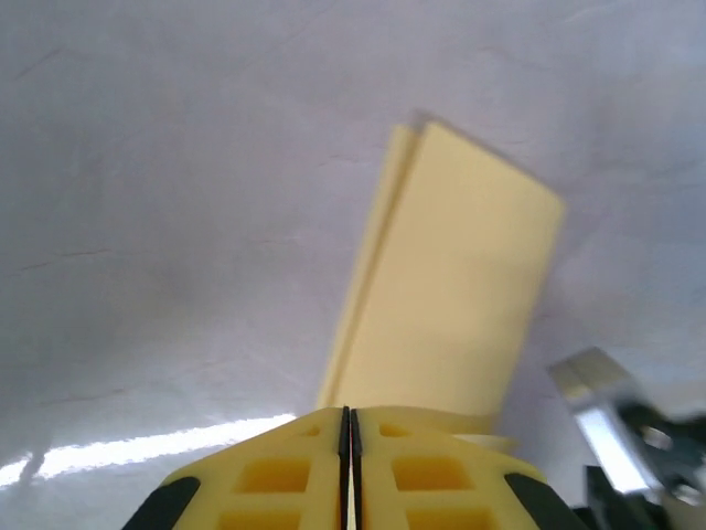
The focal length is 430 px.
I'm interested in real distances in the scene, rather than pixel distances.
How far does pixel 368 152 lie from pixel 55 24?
0.274ft

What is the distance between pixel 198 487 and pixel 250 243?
69mm

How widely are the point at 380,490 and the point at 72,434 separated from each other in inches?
3.19

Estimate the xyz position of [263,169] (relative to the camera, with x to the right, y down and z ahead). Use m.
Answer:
(-0.023, -0.026, 0.117)

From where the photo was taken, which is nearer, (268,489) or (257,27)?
(268,489)

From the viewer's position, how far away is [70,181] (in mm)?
92

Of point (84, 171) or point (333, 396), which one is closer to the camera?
point (84, 171)

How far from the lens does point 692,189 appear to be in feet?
0.985

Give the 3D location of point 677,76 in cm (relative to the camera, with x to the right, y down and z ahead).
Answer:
(19.8, -11.4, 25.7)

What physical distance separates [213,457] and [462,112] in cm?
13.9

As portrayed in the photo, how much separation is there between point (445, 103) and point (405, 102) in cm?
1.9

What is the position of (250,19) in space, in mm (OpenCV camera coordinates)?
(-24, -62, 108)

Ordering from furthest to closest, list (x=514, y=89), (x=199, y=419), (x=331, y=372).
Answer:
(x=514, y=89) > (x=331, y=372) > (x=199, y=419)

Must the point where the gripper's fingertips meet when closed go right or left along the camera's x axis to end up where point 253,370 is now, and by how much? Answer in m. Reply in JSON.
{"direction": "left", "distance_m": 0.028}

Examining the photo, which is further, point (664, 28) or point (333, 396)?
point (664, 28)

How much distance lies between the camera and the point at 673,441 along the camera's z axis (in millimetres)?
133

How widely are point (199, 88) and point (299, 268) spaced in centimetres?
5.5

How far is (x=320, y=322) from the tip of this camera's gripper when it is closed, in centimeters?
4.8

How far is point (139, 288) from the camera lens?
0.341ft

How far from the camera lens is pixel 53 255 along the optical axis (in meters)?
0.093

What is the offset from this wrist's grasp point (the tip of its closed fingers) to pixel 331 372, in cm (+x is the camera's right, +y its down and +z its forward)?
(-0.6, 0.0, 5.0)

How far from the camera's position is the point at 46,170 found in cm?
9.0

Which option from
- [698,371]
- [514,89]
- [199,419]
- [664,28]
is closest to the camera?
[199,419]

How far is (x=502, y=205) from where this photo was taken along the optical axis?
0.589ft

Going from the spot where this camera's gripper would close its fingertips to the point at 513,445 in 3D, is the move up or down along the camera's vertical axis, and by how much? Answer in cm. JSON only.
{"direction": "down", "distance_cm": 5.6}

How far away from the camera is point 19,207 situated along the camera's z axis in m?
0.088

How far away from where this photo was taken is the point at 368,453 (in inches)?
2.73
